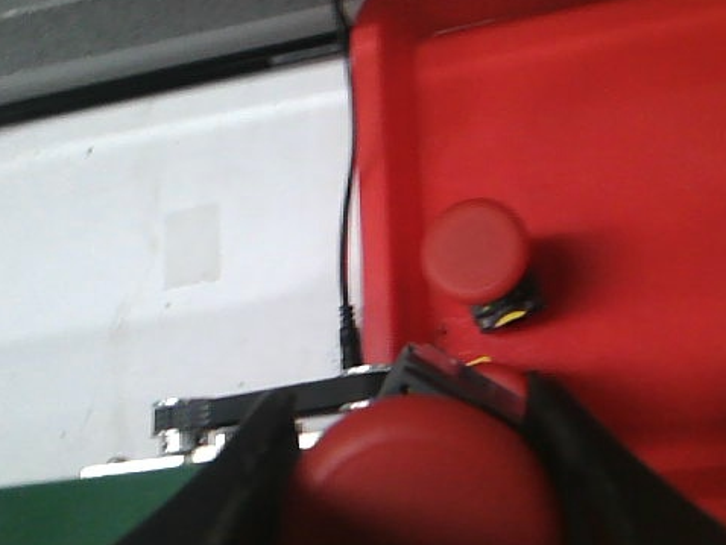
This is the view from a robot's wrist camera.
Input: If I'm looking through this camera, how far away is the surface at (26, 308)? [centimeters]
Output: 41.0cm
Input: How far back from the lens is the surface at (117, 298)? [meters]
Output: 0.394m
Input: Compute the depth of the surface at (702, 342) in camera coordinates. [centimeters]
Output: 29.6cm
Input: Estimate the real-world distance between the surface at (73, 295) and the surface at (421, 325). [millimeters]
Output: 193mm
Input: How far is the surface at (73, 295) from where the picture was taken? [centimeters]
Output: 40.3cm
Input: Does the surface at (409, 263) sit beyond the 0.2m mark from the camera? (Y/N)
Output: Y
